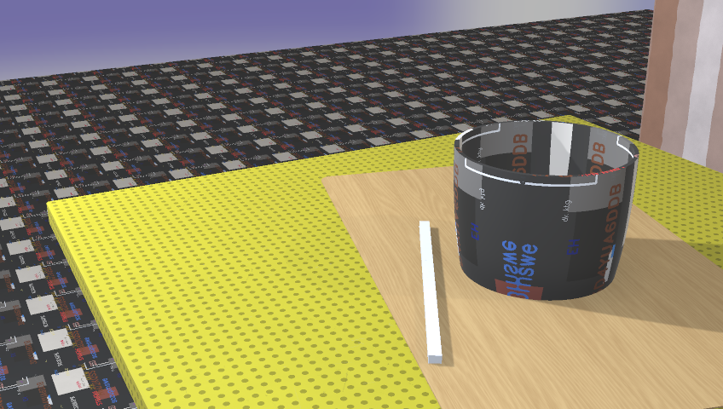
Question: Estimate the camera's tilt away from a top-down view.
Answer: Roughly 68°

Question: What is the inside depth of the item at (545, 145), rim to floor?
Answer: Roughly 11.1 cm

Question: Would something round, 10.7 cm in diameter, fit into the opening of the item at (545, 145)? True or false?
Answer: True

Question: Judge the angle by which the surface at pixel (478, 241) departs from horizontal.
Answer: Roughly 84°

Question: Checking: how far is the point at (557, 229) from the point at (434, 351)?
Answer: Roughly 15.3 cm

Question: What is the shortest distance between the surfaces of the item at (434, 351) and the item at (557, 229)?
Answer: Roughly 2.5 cm

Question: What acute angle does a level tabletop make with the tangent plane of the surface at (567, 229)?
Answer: Roughly 87°

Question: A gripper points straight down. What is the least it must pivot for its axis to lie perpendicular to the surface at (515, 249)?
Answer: Roughly 85°

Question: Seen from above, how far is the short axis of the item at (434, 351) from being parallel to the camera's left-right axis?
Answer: Roughly 2°

